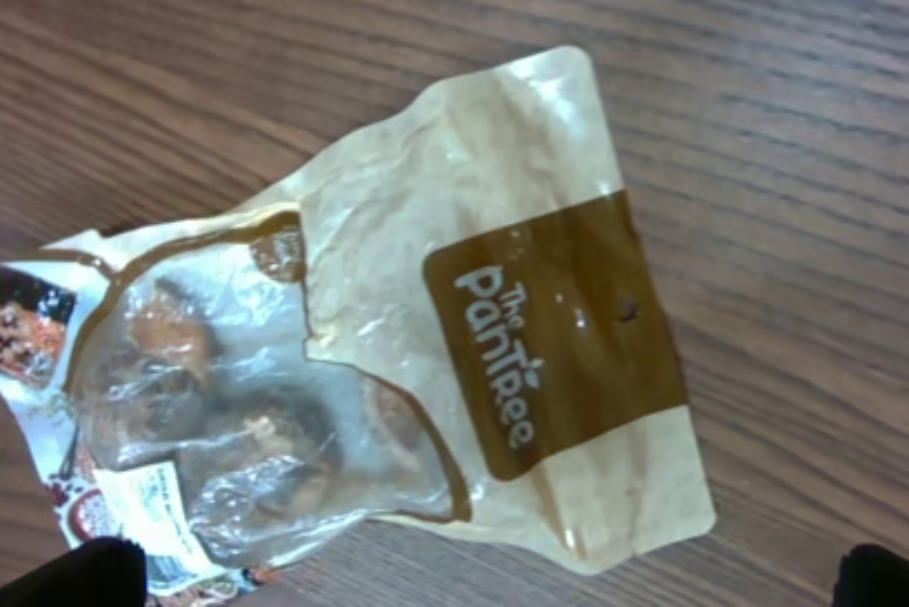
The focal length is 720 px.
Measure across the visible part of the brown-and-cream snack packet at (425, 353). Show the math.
Physical span ≈ 21.3 cm
Endpoints: (39, 468), (651, 287)
Span in the image = √((651 - 39)² + (468 - 287)²) = 638 px
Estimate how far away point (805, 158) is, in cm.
20.1
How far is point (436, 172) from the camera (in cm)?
20.0
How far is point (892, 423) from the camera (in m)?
0.213
